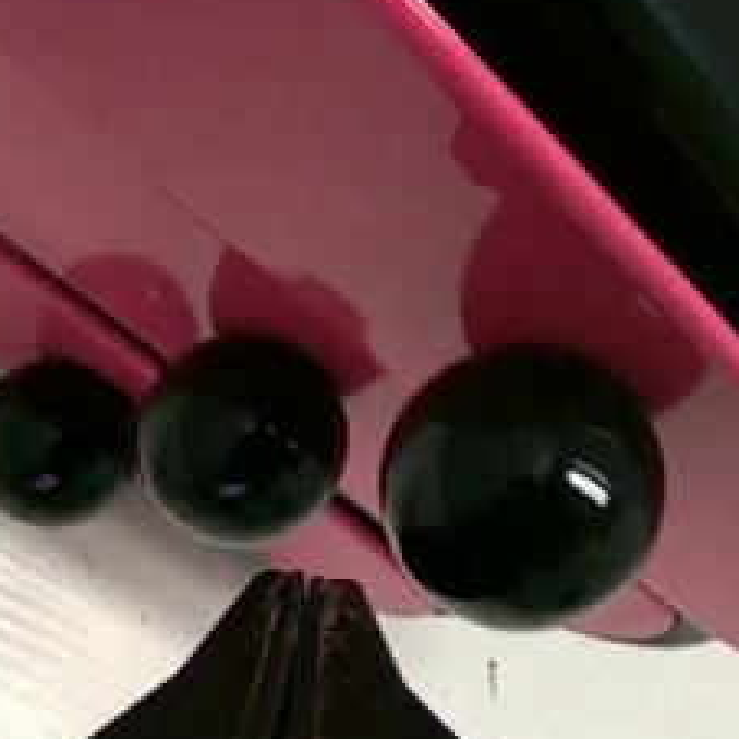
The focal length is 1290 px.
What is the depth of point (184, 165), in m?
0.132
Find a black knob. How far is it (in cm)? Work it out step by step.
Location: (524, 479)
Opposite edges: (384, 487), (662, 487)
Apparent size = 662 - 384 = 278 px
True size ≈ 2.9 cm
Distance = focal length * true size / apparent size = 1290 * 2.9 / 278 = 13.5 cm
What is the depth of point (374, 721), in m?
0.098
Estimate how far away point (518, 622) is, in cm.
13.8
